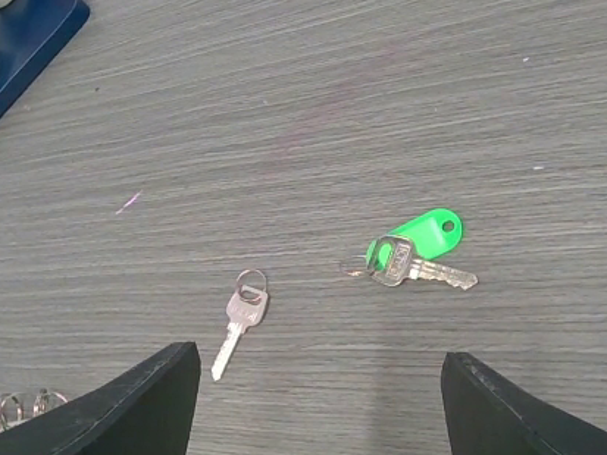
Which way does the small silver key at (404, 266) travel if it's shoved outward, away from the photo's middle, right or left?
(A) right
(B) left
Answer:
(A)
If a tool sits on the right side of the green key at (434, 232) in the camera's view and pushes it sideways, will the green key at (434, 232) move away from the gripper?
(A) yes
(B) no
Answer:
(B)
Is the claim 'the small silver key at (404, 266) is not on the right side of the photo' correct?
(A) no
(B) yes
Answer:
(A)
